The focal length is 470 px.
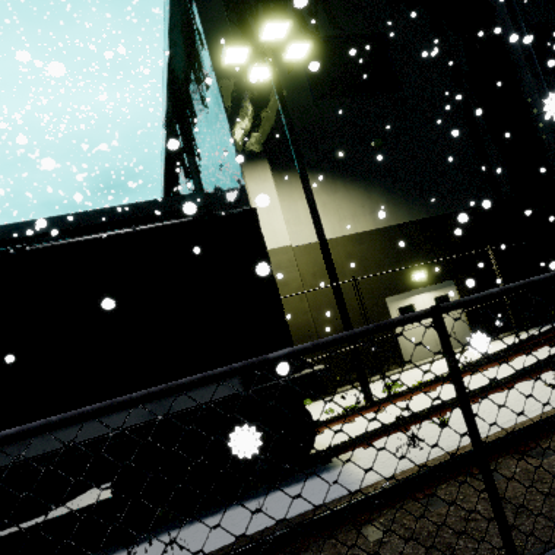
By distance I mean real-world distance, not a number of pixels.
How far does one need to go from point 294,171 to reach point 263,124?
6.52ft

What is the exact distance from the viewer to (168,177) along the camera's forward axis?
33005mm

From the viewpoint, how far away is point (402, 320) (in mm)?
1784

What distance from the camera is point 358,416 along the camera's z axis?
9597 millimetres

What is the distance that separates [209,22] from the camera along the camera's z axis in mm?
16308

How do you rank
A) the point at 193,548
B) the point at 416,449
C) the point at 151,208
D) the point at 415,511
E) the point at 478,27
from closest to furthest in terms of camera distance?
the point at 415,511, the point at 193,548, the point at 416,449, the point at 478,27, the point at 151,208

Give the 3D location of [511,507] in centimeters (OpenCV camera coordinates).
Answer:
(215, 210, 417)

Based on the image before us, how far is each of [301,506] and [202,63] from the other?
1827cm

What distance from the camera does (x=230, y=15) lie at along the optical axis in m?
17.1

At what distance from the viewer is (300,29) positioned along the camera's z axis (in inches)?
698

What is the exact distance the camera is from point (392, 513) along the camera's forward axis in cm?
476

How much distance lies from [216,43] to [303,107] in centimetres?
366

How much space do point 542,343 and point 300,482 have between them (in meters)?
8.12

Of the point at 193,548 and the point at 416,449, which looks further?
the point at 416,449

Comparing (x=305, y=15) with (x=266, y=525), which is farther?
(x=305, y=15)

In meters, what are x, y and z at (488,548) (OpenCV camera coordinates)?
(1.69, 2.15, 3.65)

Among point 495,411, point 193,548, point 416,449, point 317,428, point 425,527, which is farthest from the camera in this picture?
point 317,428

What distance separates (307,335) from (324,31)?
11.8 metres

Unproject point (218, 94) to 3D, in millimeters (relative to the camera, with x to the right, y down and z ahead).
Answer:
(-1987, -6301, 16153)

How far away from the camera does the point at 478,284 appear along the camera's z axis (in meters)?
17.5

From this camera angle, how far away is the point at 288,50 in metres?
13.0

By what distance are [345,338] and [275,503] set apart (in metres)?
5.19
